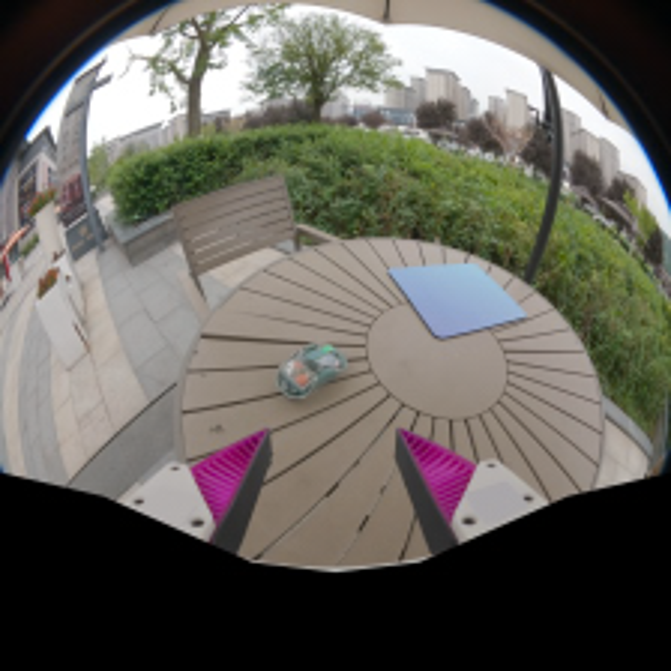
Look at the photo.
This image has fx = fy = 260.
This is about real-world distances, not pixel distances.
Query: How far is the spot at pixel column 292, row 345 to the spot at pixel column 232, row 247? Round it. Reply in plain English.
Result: Straight line: 28 in.
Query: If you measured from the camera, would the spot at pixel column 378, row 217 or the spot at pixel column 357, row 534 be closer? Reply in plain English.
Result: Looks like the spot at pixel column 357, row 534.
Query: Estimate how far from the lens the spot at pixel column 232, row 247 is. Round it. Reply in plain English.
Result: 36 in from the camera.
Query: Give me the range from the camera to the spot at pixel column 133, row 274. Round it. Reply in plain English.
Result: 81 in or so.
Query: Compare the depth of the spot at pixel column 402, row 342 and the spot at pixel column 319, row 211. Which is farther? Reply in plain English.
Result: The spot at pixel column 319, row 211 is the more distant one.
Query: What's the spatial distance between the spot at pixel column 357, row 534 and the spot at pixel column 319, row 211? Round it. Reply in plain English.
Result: approx 96 in
